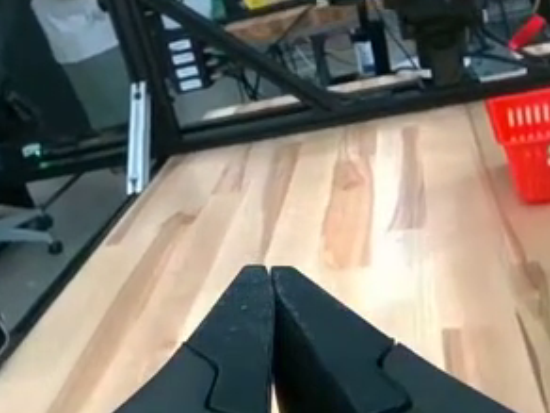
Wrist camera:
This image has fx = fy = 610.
The z-distance from the camera to point x=206, y=285 is 491 mm.
The z-distance from the camera to point x=537, y=410 is 310 mm.
The z-distance from the camera to point x=375, y=127 is 729 mm.
The z-distance from the camera to point x=302, y=263 is 488 mm.
The z-distance from the camera to point x=387, y=172 is 603 mm.
